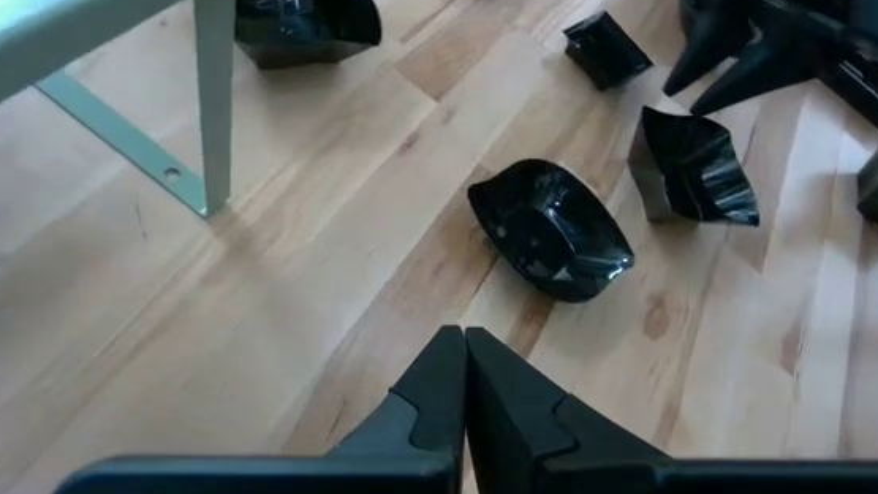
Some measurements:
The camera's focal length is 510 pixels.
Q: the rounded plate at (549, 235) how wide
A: ~8.9 cm
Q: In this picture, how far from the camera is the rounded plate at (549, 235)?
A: ~29.6 cm
